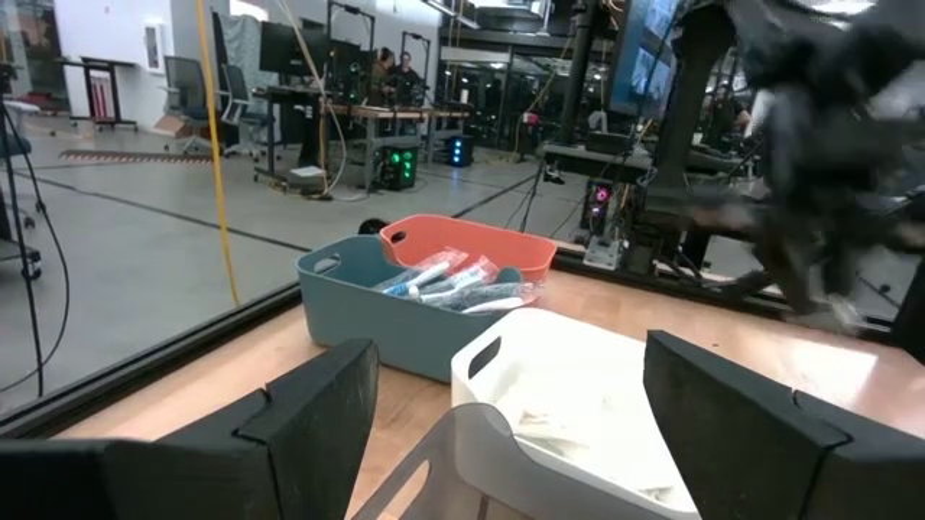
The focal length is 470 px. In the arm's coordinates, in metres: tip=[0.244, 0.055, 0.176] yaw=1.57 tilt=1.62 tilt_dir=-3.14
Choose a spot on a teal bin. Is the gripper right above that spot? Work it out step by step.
Teal bin: pixel (419, 332)
Going straight down, the gripper lands: below the image
Offset right in the image ~ -0.036 m
Offset up in the image ~ 0.259 m
Image right, in the arm's axes = (cos(yaw), sin(yaw)) = (cos(1.57), sin(1.57)) = (0.001, 1.000)
Image up, in the arm's axes = (-sin(yaw), cos(yaw)) = (-1.000, 0.001)
Move = offset right * image right + offset up * image up = -0.036 * (0.001, 1.000) + 0.259 * (-1.000, 0.001) = (-0.259, -0.036) m
New position = tip + move = (0.244, 0.055) + (-0.259, -0.036) = (-0.015, 0.019) m
Distance to move = sqrt((-0.259)**2 + (-0.036)**2) = 0.261 m
Lined up (within 0.02 m)? 0.261 >= 0.02, so no
